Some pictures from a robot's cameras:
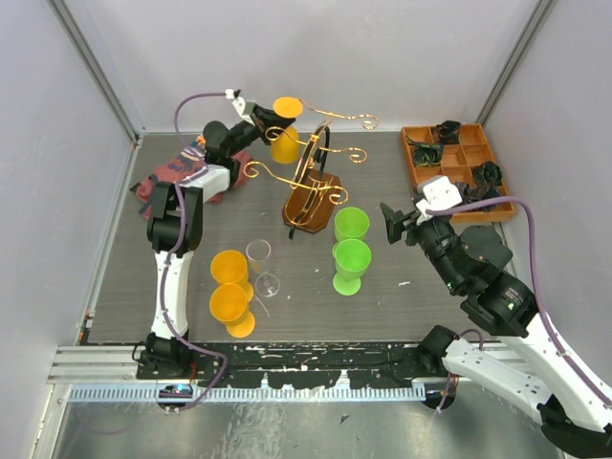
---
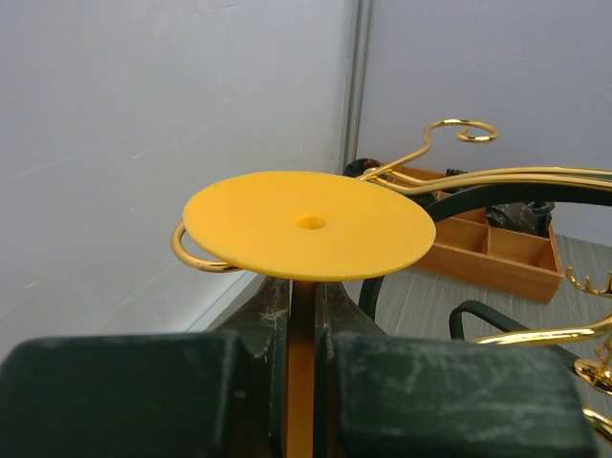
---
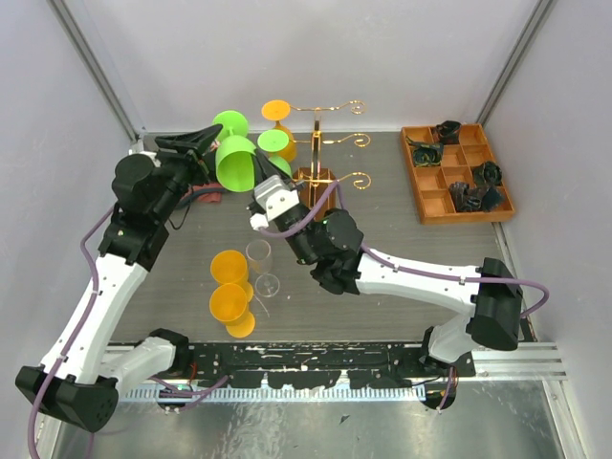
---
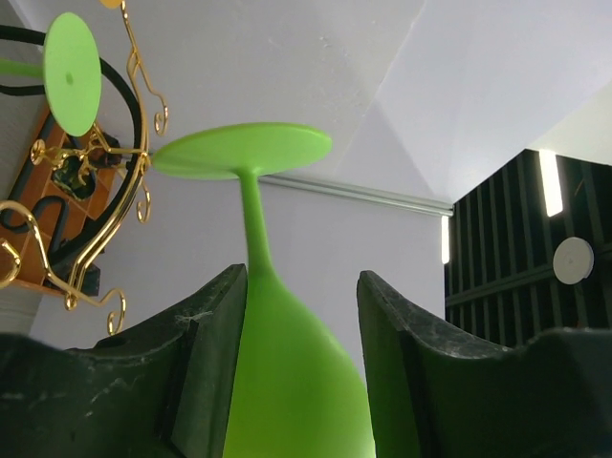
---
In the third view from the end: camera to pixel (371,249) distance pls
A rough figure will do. roughly 10 cm
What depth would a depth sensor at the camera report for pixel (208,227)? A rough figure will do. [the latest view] roughly 93 cm
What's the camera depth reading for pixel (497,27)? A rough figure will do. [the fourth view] roughly 54 cm
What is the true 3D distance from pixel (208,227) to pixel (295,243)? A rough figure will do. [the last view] roughly 22 cm
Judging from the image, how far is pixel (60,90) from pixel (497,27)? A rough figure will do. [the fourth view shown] roughly 57 cm
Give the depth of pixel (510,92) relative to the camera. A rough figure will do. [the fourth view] roughly 64 cm
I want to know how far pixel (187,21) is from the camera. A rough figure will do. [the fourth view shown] roughly 57 cm
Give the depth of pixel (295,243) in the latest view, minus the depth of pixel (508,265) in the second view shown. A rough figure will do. 47 cm
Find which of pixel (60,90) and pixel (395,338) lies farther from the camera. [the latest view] pixel (60,90)
